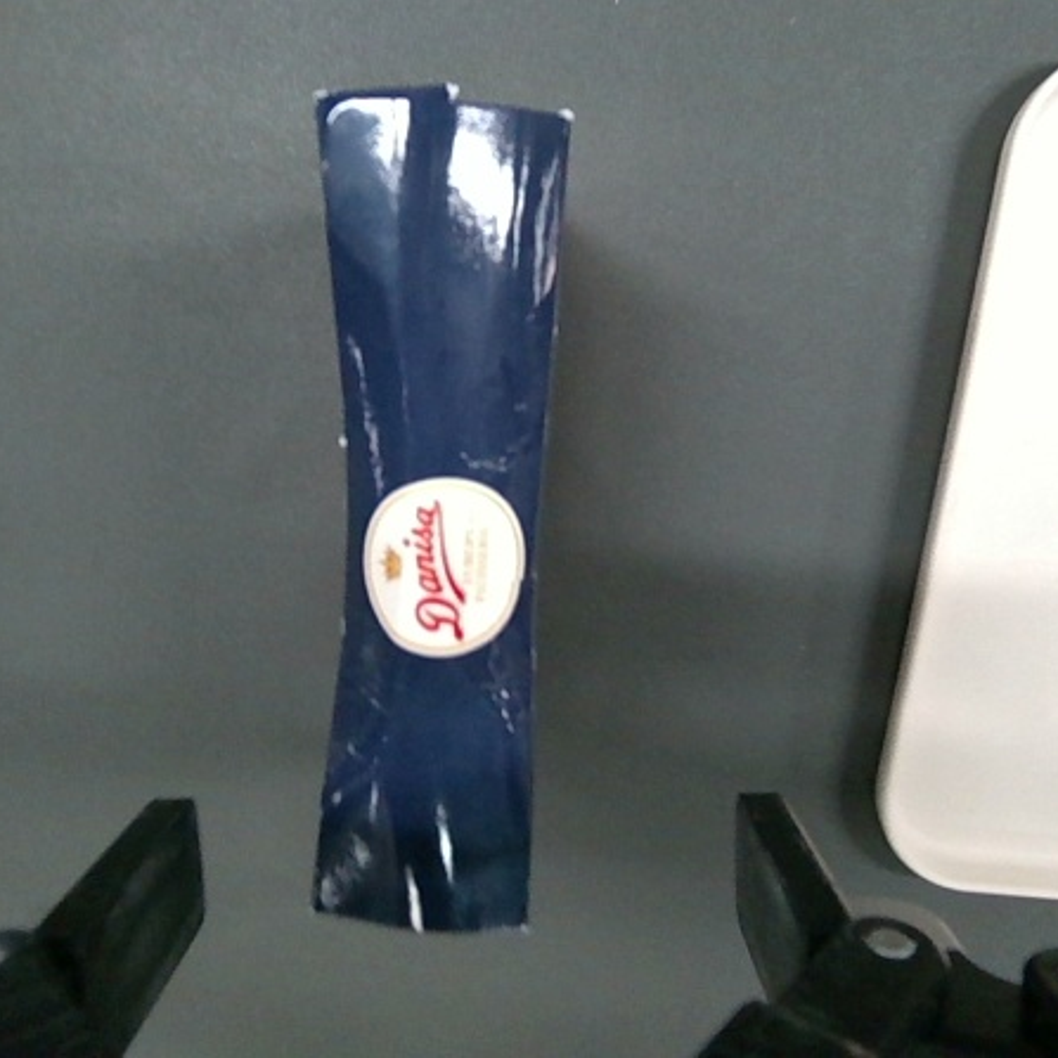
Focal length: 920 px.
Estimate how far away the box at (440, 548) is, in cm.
14.8
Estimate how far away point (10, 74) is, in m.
0.243
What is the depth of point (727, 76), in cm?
24.6
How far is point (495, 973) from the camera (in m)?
0.306
